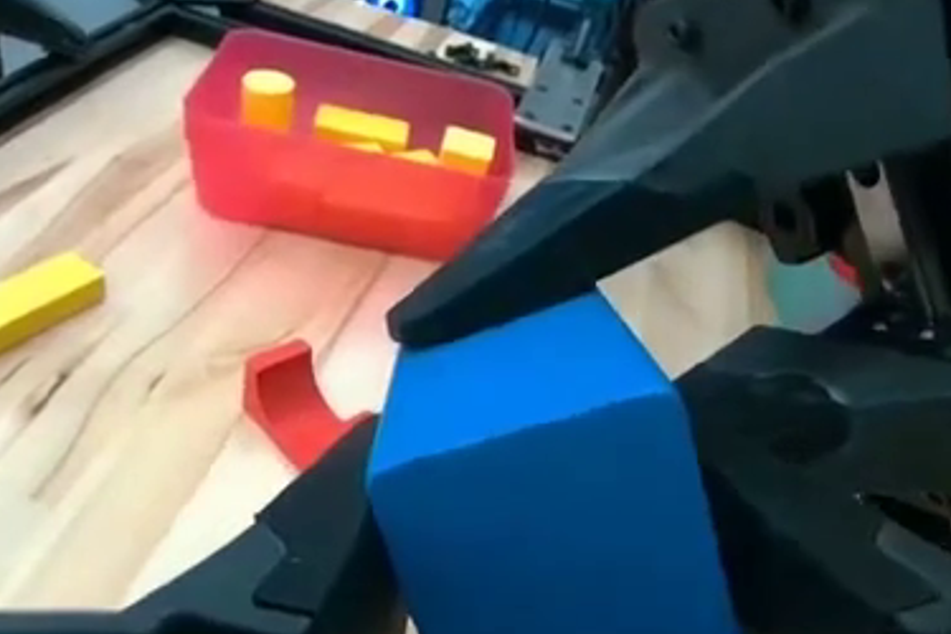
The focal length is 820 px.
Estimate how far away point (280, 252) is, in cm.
47.2
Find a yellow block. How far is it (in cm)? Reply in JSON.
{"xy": [1, 315], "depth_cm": 36.5}
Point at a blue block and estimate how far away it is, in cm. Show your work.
Position in the image: (536, 478)
Edge pixels: (390, 547), (697, 467)
Apparent size = sqrt((697 - 390)^2 + (547 - 467)^2) = 317 px
True size: about 2.9 cm
Distance from the camera = focal length * true size / apparent size = 820 * 2.9 / 317 = 7.5 cm
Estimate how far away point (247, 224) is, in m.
0.483
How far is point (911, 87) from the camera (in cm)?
10.9
